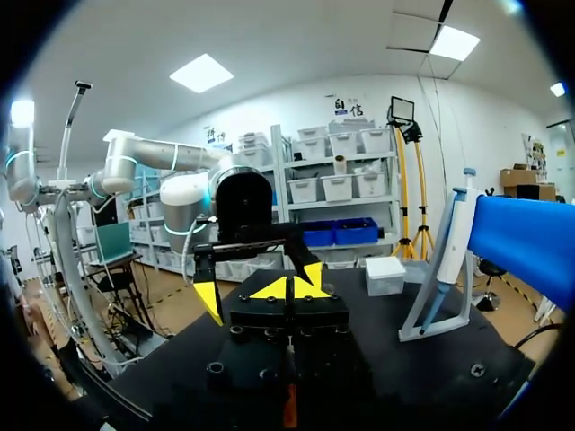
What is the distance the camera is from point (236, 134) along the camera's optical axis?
8.420 feet

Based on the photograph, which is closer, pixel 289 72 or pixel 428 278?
pixel 428 278

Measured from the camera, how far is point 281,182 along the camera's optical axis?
74.09 inches

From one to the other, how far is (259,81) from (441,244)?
2678 mm

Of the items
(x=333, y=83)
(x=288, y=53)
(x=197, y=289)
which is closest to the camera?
(x=197, y=289)

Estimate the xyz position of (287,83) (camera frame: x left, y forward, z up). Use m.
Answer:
(0.050, 2.242, 1.767)

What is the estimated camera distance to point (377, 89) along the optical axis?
1.963 m

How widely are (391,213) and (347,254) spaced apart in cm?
72.4

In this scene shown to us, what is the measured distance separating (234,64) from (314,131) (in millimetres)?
1271

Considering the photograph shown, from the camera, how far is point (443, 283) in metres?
0.165

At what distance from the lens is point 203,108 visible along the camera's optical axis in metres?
2.537

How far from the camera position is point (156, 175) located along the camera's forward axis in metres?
2.889

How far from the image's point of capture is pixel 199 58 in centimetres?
133.0

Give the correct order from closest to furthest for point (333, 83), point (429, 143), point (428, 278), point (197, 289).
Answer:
point (197, 289)
point (428, 278)
point (429, 143)
point (333, 83)

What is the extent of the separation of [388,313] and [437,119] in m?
2.659

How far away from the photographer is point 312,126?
2268 millimetres

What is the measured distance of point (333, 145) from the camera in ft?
5.787

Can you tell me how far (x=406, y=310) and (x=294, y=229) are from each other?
354 millimetres

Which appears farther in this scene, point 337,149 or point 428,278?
point 337,149

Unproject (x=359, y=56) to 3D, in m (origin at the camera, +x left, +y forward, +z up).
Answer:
(-0.810, 1.585, 1.823)

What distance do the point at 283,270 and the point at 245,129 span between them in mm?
2368

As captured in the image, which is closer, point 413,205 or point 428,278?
point 428,278

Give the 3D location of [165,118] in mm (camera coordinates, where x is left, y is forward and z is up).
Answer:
(2207, 2509, 1596)
